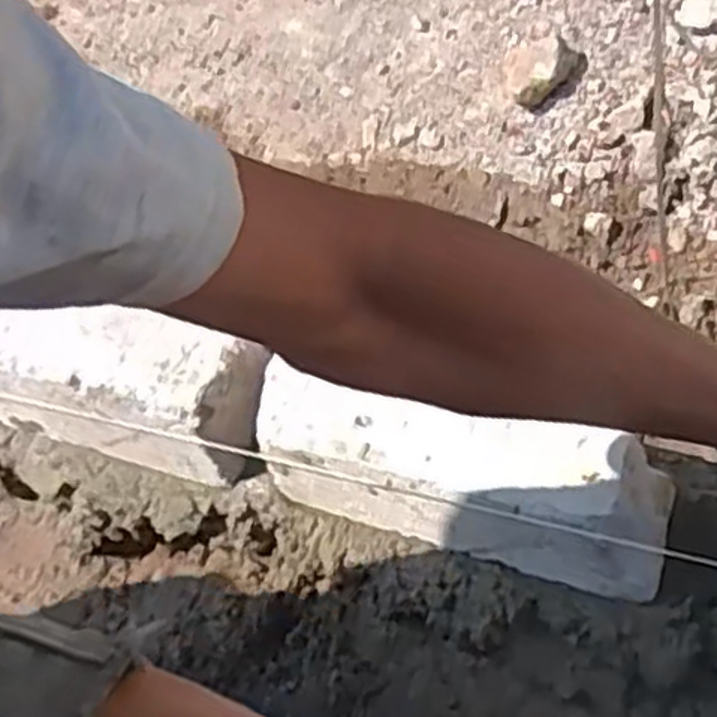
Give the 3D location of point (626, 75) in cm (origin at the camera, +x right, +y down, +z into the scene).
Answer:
(24.5, -25.8, 82.8)

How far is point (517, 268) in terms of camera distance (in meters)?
0.357

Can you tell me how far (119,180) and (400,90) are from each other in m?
0.686

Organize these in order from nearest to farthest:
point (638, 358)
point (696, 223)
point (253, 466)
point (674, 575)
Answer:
point (638, 358) → point (674, 575) → point (253, 466) → point (696, 223)

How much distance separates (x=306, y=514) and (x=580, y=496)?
0.200 metres

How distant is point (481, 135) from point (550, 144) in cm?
6.9

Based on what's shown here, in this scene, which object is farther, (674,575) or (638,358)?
(674,575)

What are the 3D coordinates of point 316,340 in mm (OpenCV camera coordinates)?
(-14, -7, 339)

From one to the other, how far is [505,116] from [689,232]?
0.205 meters

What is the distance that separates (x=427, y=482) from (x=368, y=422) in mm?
51

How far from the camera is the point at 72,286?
0.900ft

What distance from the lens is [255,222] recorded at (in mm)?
321

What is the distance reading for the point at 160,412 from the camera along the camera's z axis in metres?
0.619

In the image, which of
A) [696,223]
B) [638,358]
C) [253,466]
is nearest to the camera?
[638,358]

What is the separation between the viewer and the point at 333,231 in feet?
1.071

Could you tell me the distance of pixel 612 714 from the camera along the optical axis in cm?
60.0

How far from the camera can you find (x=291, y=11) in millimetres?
967

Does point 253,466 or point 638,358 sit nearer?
point 638,358

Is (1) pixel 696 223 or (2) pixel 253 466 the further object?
(1) pixel 696 223

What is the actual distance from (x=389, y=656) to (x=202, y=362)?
0.746 feet

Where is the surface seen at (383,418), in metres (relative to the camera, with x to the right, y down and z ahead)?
(0.016, 0.034, 0.586)

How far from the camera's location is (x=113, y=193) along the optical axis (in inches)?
10.25

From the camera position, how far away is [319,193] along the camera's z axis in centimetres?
33.1
